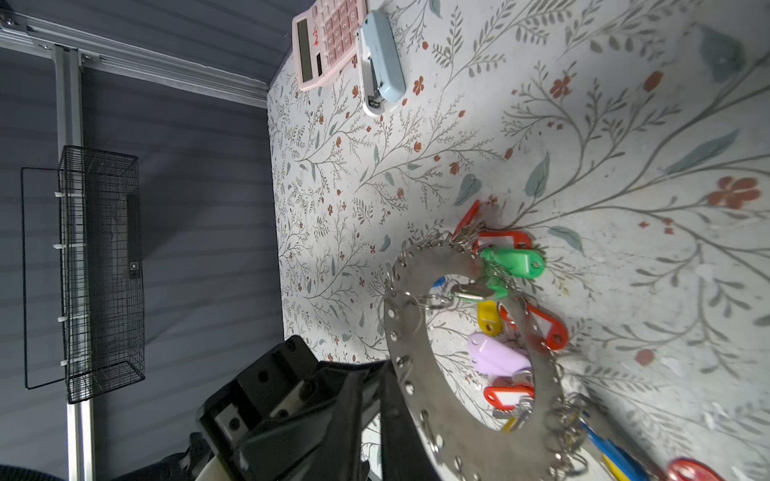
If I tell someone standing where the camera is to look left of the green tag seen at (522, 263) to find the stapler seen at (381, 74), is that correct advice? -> Yes.
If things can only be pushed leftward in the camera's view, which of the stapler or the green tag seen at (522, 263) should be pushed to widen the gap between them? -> The stapler.
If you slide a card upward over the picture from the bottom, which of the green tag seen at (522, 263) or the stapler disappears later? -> The stapler.
